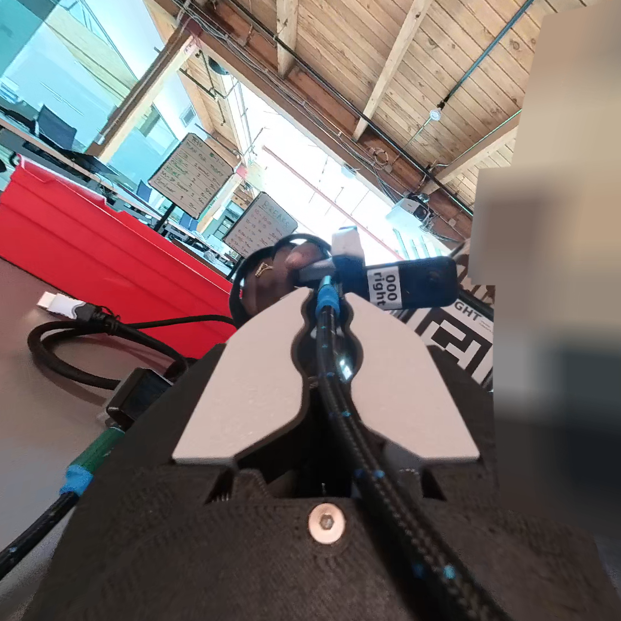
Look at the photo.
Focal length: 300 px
Q1. What's the spatial distance between the black switch near [137, 394] and the point at [284, 66]?
A1. about 4.876 m

Q2. I need the actual distance from the point at [457, 580] to the point at [305, 310], not the on-screen one.
A2. about 0.083 m

Q3. Distance of the black switch near [137, 394] from the lens?
A3. about 0.174 m

Q4. Between the point at [457, 580] and the point at [216, 340], which is nearer the lens?
A4. the point at [457, 580]

Q5. Going by depth from the camera, is the point at [311, 20] the nearer one relative to the point at [412, 360]?
A5. no

Q6. the depth at the point at [284, 66]?
A6. about 3.920 m

Q7. So how far away from us is the point at [305, 310] in this picture?
A7. about 0.112 m

